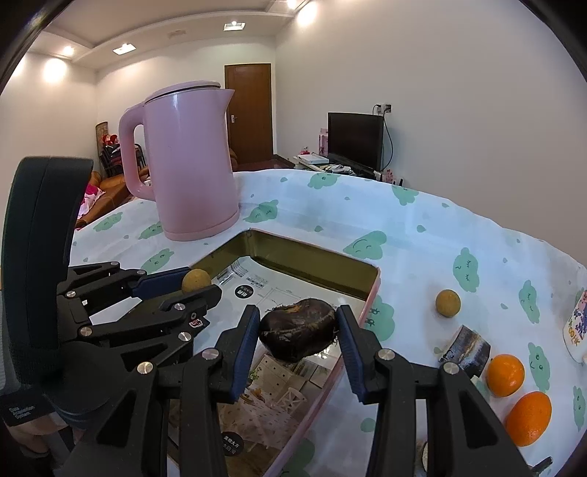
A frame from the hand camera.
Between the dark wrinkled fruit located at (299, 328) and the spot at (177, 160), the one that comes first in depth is the dark wrinkled fruit located at (299, 328).
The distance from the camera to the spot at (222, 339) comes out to 8.7 centimetres.
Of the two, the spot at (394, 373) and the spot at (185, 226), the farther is the spot at (185, 226).
